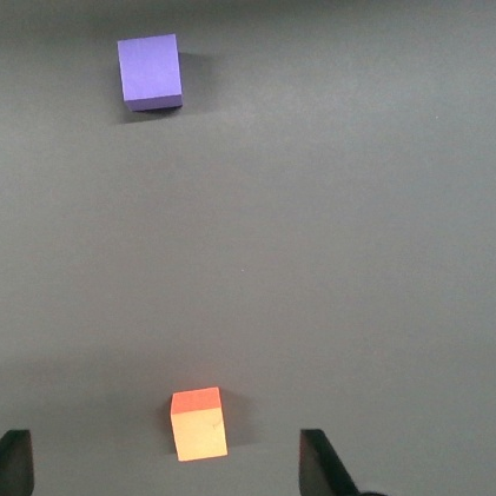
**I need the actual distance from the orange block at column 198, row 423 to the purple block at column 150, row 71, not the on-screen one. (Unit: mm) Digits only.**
400

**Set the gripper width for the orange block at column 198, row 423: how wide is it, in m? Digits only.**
0.064

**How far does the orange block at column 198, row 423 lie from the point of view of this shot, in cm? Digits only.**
54.6

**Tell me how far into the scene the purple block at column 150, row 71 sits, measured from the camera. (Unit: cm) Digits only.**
47.5

